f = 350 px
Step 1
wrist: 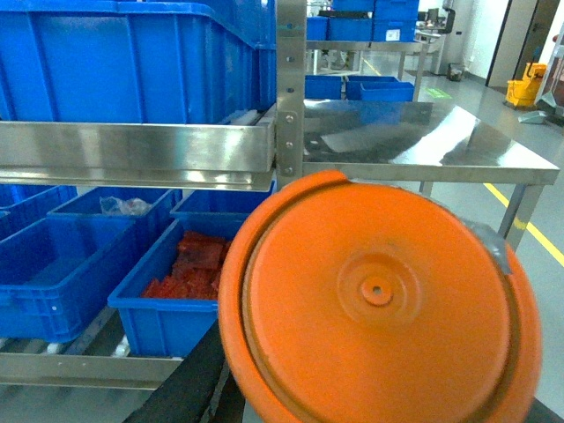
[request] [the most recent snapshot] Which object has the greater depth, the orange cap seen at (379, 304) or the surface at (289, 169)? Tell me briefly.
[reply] Probably the surface at (289, 169).
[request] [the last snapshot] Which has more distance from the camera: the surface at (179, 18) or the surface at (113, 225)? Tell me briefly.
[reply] The surface at (113, 225) lies farther out.
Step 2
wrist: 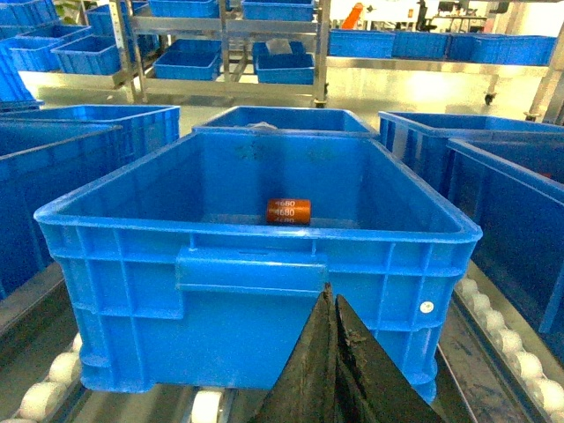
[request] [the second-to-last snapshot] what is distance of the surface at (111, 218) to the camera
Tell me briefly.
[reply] Somewhere near 45.6 in.
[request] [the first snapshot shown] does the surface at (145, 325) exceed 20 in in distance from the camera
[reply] Yes.
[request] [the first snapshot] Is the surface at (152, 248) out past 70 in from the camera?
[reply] No.
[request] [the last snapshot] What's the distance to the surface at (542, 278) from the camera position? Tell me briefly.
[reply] It's roughly 15.5 in from the lens.
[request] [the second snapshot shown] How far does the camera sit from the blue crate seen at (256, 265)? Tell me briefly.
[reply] Maybe 9.3 in.
